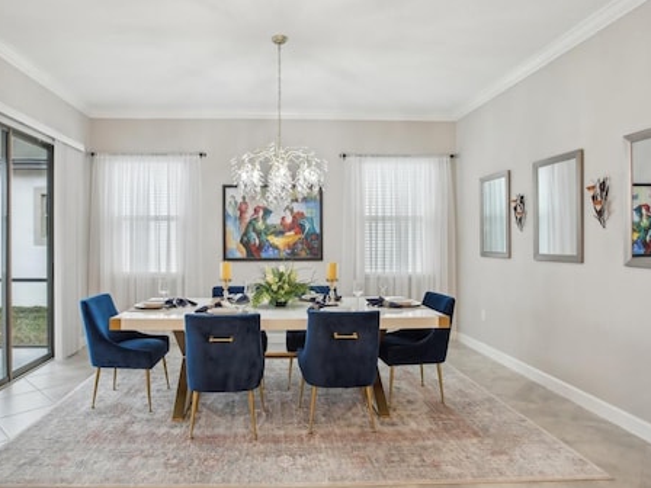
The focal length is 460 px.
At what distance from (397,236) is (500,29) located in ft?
8.72

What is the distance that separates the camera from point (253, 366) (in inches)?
111

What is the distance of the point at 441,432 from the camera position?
3.07 meters

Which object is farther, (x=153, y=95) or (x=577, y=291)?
(x=153, y=95)

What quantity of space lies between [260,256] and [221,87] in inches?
77.4

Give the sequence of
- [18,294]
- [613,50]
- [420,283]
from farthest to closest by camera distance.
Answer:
[420,283] → [18,294] → [613,50]

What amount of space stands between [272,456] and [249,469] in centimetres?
19

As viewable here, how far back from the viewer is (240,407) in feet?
11.2

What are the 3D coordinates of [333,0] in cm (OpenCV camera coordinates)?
(4, -158, 304)

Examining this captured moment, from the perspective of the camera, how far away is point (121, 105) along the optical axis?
5160 mm

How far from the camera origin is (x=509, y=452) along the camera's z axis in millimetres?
2811

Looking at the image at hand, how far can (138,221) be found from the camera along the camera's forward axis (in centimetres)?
532

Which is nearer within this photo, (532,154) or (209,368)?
(209,368)

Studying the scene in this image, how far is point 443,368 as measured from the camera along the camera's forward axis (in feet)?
15.0

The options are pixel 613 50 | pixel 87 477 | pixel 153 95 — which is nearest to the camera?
pixel 87 477

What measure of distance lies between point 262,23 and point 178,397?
2741mm

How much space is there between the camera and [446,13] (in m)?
3.31

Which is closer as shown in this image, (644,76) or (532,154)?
(644,76)

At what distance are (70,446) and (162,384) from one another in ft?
4.17

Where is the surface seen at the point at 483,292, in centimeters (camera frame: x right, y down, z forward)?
(170, 53, 524)

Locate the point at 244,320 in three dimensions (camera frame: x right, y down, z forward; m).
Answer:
(-0.49, 0.46, 2.73)

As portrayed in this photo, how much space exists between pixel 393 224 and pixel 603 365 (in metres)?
2.81

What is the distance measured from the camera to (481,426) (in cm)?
319
